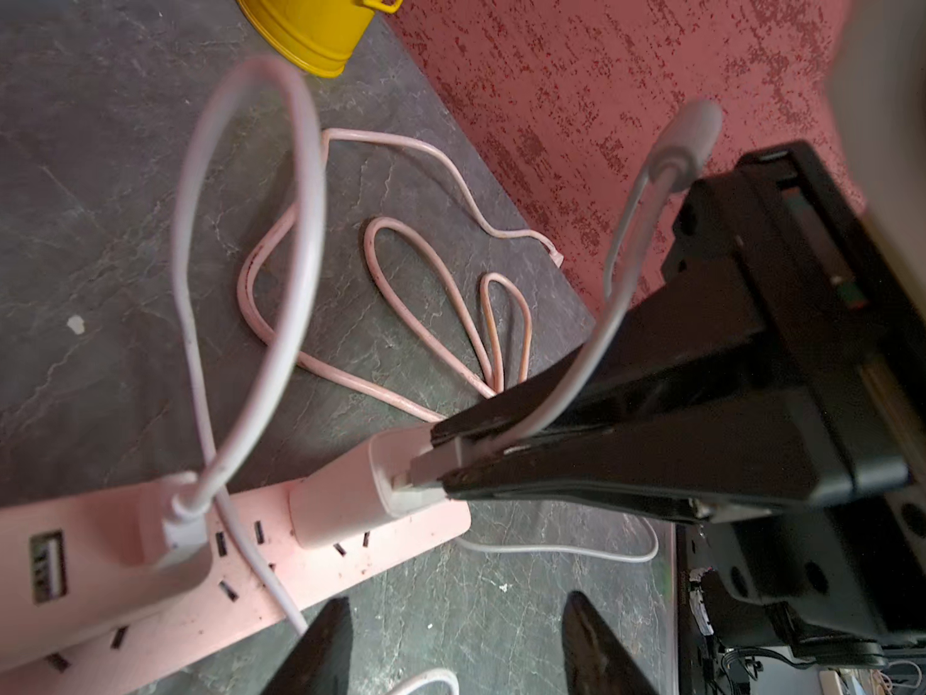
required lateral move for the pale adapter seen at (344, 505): Left
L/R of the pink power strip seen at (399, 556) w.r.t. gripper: Left
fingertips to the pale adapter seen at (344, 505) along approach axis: 45 mm
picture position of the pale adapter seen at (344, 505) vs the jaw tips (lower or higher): Higher
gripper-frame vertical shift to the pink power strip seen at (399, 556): 66 mm down
